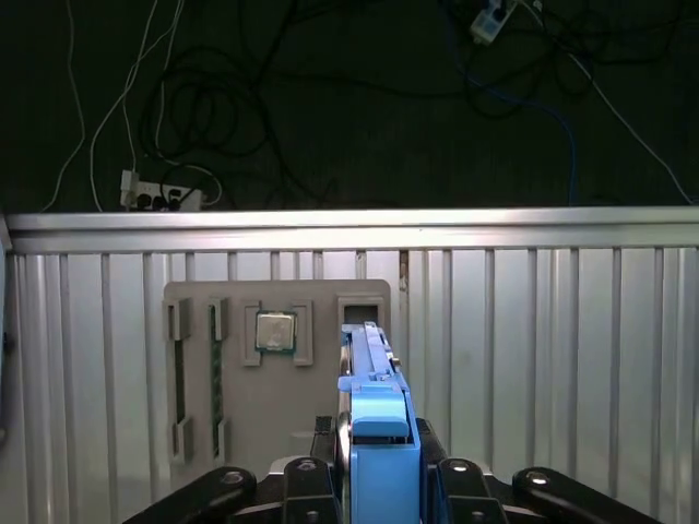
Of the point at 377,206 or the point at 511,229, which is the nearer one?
the point at 511,229

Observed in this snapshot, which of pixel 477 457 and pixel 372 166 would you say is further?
pixel 372 166

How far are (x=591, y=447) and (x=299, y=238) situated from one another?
341mm

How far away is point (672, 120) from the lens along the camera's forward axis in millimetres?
1227

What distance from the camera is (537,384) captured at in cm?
40.6

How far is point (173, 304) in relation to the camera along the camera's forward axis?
0.37 metres

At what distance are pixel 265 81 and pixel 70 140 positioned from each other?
58.8 cm

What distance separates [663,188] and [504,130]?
1.629 ft

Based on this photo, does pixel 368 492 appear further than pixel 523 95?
No

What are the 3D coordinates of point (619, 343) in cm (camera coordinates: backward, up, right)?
(-40.5, -7.2, 25.6)

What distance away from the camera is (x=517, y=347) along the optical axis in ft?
1.33

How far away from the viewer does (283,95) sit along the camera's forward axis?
1212 mm

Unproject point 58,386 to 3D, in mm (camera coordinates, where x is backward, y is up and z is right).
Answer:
(-405, -113, -276)

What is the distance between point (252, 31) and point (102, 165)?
574mm

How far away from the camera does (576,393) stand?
40.8 cm

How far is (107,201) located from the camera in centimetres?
122.3

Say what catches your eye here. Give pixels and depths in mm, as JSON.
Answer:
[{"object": "power strip", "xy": [161, 198], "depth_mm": 1188}, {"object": "square processor chip", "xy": [275, 331], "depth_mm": 383}, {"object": "disk", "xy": [372, 383], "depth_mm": 145}, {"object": "thin green stick", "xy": [217, 377], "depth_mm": 388}]

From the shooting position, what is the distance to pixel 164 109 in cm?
121.7
